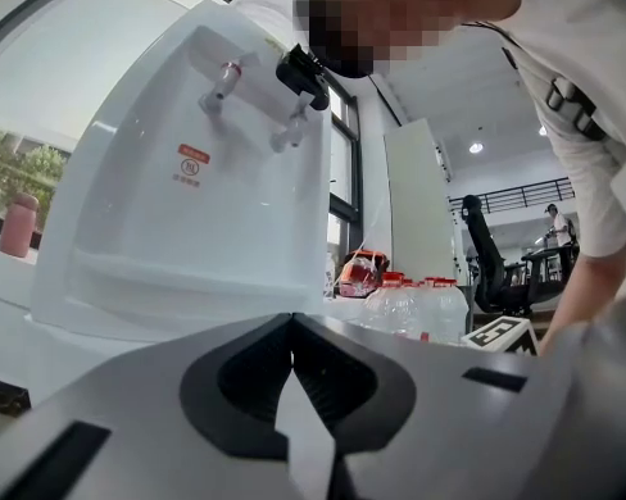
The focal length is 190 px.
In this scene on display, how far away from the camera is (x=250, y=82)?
0.19 m

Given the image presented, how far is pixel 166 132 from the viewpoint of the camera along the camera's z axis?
134 millimetres

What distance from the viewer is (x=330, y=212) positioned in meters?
1.47

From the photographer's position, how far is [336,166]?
148.8cm

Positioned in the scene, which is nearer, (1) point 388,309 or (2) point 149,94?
(2) point 149,94

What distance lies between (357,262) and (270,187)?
3.581 ft

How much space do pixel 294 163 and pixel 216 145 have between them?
0.12m

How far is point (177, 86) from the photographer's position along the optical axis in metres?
0.13

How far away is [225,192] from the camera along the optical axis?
19.1 centimetres

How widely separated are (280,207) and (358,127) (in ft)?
6.60

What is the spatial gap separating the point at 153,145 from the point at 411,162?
5.587 ft

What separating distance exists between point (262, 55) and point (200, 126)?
0.15 meters

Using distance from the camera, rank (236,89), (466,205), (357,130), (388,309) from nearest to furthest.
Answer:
1. (236,89)
2. (388,309)
3. (466,205)
4. (357,130)

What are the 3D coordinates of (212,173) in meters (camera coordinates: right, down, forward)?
(-0.107, -0.080, 0.178)

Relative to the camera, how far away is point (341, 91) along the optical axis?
174.9cm

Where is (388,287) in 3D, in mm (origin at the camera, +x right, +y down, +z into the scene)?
(293, 150, 750)

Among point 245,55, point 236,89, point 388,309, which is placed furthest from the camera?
point 388,309

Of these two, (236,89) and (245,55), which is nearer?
(245,55)

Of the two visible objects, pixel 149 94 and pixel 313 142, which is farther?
pixel 313 142

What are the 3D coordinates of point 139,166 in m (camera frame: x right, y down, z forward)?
(-0.154, -0.072, 0.121)

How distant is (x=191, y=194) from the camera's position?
0.16m

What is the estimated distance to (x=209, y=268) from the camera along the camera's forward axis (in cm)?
18.1

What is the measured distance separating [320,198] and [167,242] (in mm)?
205
